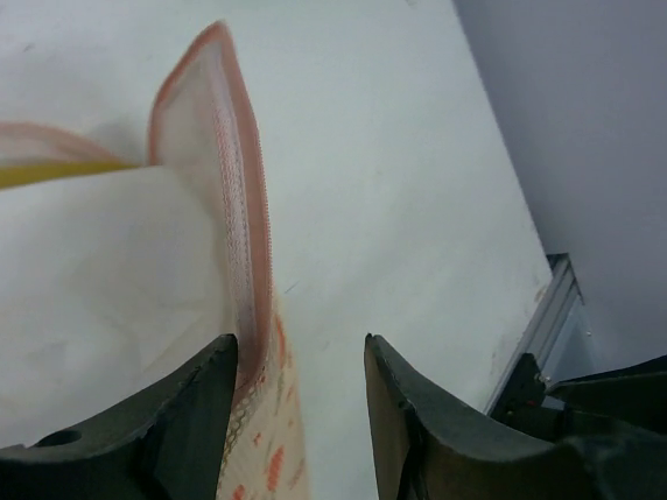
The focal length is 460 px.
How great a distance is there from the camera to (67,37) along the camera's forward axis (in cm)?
25.3

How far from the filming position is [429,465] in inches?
2.44

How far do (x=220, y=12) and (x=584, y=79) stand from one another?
0.451 m

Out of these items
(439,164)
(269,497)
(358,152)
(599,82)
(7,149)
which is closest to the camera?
(7,149)

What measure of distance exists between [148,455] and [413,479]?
0.041m

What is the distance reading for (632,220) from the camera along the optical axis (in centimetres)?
61.6

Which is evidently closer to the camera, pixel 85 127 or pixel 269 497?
pixel 85 127

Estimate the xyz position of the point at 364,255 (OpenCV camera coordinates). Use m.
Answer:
(0.027, 0.005, 0.398)

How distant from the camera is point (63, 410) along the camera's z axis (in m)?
0.232

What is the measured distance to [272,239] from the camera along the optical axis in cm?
33.4

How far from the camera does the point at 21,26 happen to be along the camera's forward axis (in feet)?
0.783

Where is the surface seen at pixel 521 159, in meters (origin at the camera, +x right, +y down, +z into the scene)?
(0.269, -0.130, 0.652)

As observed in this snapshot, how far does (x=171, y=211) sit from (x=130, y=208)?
2.5 centimetres

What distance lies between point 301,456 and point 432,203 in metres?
0.277

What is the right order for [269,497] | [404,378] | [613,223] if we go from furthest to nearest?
1. [613,223]
2. [269,497]
3. [404,378]

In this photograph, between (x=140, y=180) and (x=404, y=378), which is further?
(x=140, y=180)

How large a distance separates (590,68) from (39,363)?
621 millimetres

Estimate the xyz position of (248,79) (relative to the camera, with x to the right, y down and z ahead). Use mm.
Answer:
(-62, -124, 333)

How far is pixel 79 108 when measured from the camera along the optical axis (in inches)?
9.99

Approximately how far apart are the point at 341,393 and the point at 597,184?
0.477m

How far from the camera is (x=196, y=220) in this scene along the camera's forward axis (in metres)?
0.293

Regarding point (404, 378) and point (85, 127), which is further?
point (85, 127)

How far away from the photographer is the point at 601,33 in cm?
52.1
